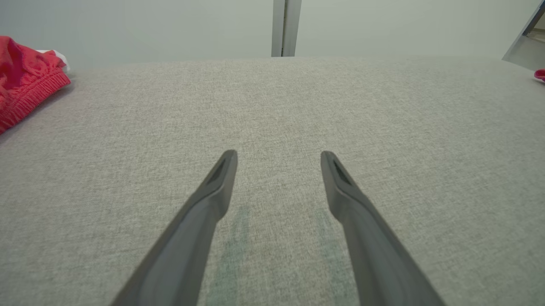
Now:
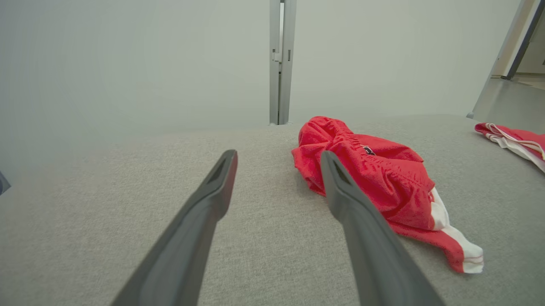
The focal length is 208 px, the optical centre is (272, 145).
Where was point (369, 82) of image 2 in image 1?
[397, 14]
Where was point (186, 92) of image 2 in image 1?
[163, 13]
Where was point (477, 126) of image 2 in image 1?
[537, 73]
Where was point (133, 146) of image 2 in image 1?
[80, 75]
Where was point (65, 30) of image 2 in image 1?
out of view
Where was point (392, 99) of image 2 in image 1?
[419, 39]
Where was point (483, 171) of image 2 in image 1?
out of view
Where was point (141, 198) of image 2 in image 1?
[77, 151]
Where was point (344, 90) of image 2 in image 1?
[366, 22]
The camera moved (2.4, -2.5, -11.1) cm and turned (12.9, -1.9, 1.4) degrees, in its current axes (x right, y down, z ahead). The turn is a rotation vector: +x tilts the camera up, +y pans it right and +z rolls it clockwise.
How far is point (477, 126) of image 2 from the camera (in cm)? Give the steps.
Match in image 1: (537, 73)
Lens distortion: too large to triangulate
Depth ≈ 46.2 cm
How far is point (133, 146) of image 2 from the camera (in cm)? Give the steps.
Match in image 1: (80, 75)
Lens distortion: too large to triangulate
Depth ≈ 38.8 cm
